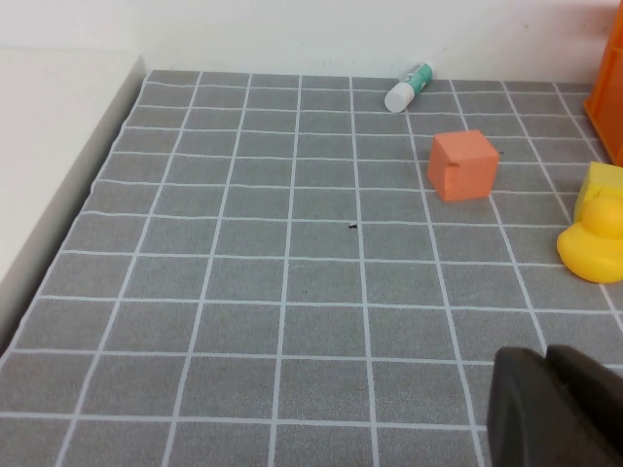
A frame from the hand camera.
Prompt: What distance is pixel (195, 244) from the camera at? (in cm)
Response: 40.8 centimeters

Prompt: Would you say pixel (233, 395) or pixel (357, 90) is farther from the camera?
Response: pixel (357, 90)

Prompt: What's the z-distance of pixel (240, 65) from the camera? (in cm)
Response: 61.9 centimeters

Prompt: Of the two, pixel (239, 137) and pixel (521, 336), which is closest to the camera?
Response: pixel (521, 336)

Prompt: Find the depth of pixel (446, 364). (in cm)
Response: 33.1 centimeters

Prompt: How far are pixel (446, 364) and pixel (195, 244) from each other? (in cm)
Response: 18.6 centimeters

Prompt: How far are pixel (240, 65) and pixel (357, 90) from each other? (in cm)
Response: 12.7 centimeters

